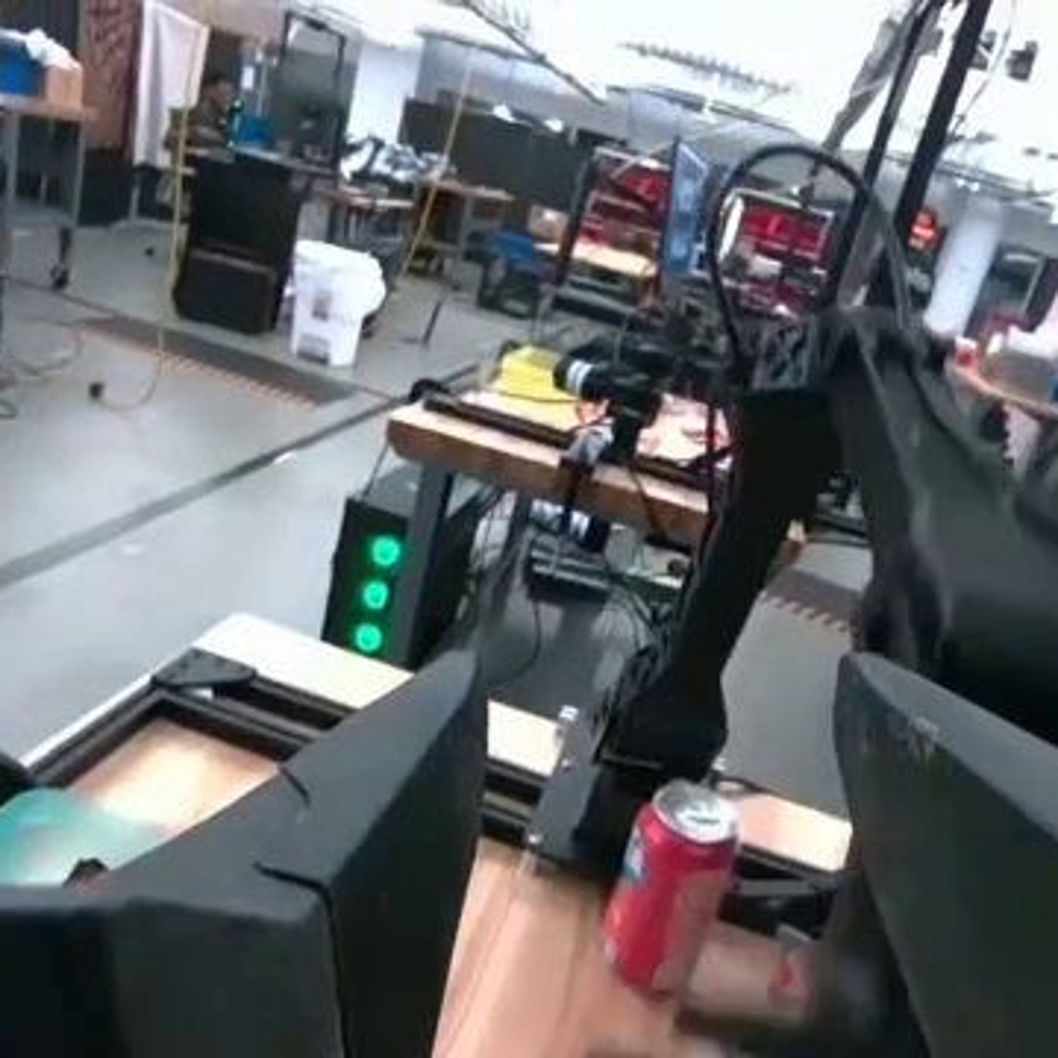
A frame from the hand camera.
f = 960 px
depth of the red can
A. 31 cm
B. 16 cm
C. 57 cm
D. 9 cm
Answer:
C
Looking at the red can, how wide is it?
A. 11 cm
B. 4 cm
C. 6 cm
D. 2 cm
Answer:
C
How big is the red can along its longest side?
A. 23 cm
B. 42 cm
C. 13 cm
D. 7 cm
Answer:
C
